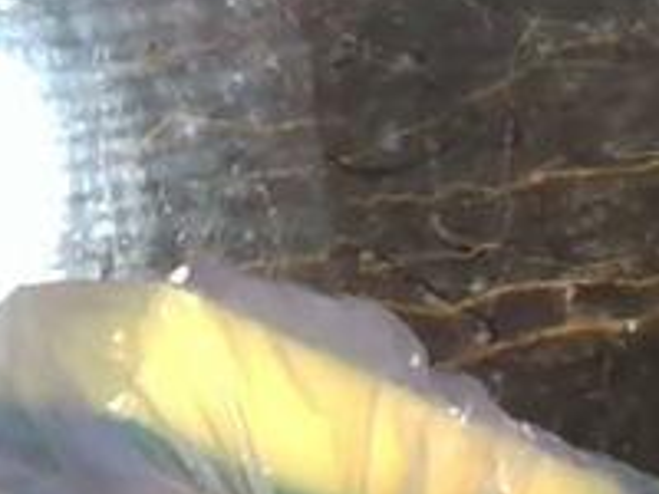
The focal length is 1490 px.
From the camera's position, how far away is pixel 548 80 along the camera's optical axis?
0.478 m

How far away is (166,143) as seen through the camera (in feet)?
1.482

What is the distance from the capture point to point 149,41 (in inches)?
17.83

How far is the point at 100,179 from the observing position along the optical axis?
44.7cm

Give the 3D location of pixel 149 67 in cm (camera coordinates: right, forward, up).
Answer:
(-5.4, 45.2, 5.4)

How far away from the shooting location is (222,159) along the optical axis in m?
0.455

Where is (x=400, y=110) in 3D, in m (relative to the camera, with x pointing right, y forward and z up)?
(0.021, 0.467, 0.041)

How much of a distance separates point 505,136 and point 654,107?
0.046 metres

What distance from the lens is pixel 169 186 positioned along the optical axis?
0.451 m

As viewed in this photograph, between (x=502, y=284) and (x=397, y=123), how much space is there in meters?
0.058

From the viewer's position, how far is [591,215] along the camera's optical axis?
0.477m

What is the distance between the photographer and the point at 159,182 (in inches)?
17.73

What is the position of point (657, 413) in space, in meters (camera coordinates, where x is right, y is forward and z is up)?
(0.098, 0.476, -0.051)

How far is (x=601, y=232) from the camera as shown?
1.566 ft
